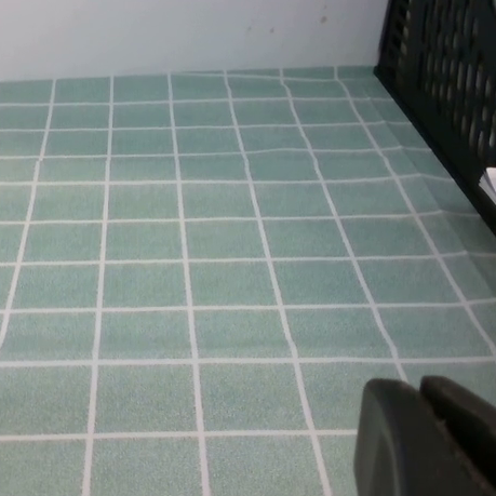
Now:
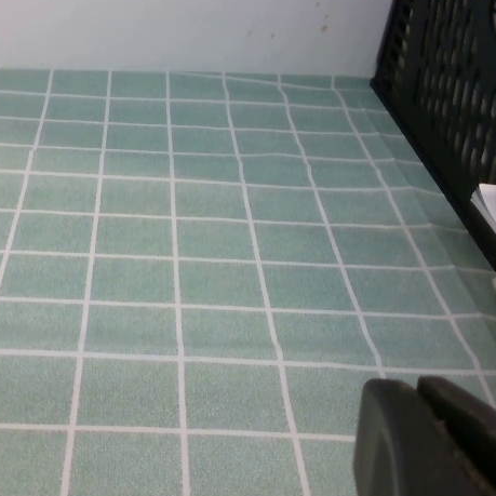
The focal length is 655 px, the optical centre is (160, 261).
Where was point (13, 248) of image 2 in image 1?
[24, 259]
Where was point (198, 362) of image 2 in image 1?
[212, 364]
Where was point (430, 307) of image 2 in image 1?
[445, 295]
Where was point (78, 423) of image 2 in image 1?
[96, 431]
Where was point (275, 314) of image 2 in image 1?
[287, 311]
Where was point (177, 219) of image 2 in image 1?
[186, 221]
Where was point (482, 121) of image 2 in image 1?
[487, 104]
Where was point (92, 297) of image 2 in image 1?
[104, 305]
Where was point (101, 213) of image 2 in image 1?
[109, 220]
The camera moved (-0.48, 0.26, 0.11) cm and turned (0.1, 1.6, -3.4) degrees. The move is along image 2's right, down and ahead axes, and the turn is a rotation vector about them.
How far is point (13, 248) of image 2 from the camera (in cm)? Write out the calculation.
Match in image 1: (24, 259)
Lens distortion: small
Corrected for the turn = (24, 259) rotated by (-0.1, -1.6, 3.4) degrees = (5, 251)
Parallax in x = 5 − 13 = -8 px, too small to triangulate
Depth by eye ≈ 39.3 cm
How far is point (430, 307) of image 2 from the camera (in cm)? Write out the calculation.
Match in image 1: (445, 295)
Lens distortion: small
Corrected for the turn = (445, 295) rotated by (-0.1, -1.6, 3.4) degrees = (421, 312)
Parallax in x = 421 − 430 = -9 px, too small to triangulate
Depth by eye ≈ 37.3 cm
